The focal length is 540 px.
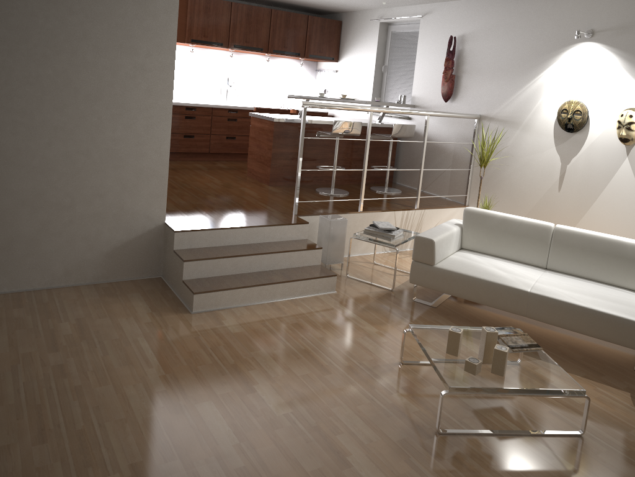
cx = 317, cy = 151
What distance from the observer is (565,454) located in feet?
8.63

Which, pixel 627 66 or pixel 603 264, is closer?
pixel 603 264

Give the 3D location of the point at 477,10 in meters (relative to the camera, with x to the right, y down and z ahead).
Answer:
(1.82, -1.60, 6.17)

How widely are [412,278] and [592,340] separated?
4.45 ft

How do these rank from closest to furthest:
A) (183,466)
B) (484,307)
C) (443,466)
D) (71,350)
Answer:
(183,466) → (443,466) → (71,350) → (484,307)

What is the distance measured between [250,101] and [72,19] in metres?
4.78

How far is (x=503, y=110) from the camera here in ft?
19.2

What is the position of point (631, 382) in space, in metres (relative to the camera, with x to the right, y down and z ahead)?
(1.97, 1.45, 3.41)

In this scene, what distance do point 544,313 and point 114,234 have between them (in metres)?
3.18

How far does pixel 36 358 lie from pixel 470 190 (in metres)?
4.65

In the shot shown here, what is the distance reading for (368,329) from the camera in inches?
150

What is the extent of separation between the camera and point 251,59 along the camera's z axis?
27.6 ft

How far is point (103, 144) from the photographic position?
403 cm

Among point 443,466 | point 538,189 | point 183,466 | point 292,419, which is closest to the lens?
point 183,466

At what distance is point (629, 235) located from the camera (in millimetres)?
4699

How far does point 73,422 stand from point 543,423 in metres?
2.36

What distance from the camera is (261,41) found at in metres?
7.79

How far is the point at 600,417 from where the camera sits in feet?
9.81

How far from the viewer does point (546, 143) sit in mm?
5400

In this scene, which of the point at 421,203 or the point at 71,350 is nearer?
the point at 71,350

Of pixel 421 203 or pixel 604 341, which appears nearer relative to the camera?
pixel 604 341

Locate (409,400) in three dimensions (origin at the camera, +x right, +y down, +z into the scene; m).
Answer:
(0.50, 1.36, 2.97)

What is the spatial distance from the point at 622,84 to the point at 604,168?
76 cm
